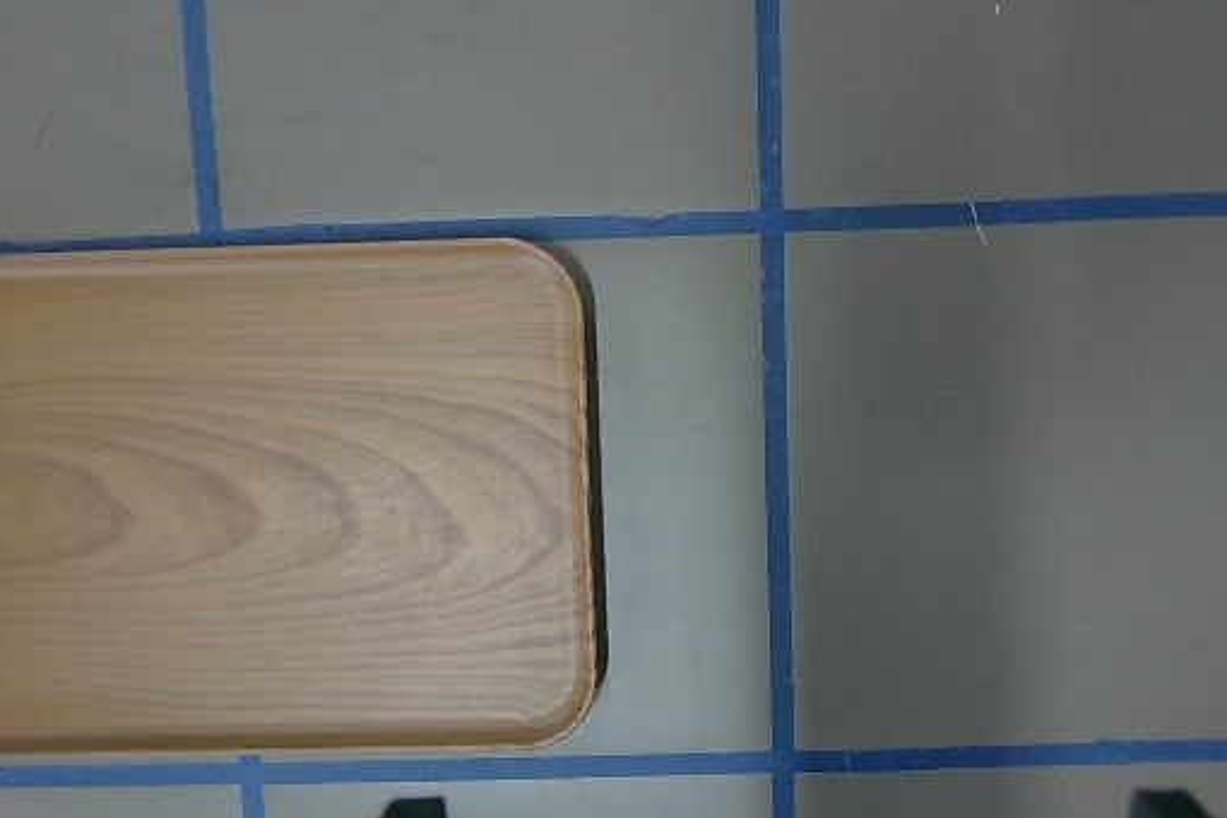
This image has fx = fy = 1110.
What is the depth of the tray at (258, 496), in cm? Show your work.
Physical span ≈ 22.5 cm
Opposite edges: (253, 249), (259, 747)
Apparent span = √((259 − 253)² + (747 − 249)²) = 498 px
Depth = focal length × physical span / apparent span = 1110 × 22.5 / 498 = 50.2 cm
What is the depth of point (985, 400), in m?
0.48
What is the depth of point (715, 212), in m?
0.48
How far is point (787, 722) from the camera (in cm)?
50.2
